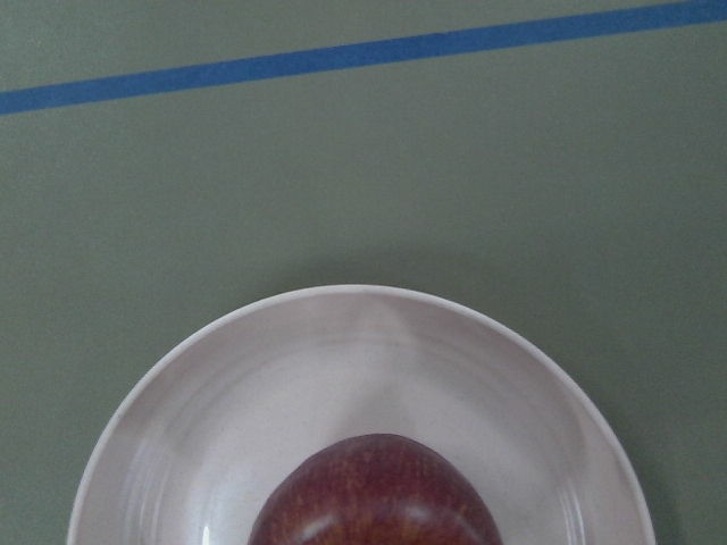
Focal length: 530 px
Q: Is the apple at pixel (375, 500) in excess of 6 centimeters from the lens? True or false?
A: true
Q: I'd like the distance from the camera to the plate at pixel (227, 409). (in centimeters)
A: ~20.5 centimeters
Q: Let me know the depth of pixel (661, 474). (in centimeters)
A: ~20.1 centimeters
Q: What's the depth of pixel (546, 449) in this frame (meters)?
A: ~0.193 meters
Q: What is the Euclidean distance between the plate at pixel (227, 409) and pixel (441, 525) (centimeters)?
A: ~10.0 centimeters
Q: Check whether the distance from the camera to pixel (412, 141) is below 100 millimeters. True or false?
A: false
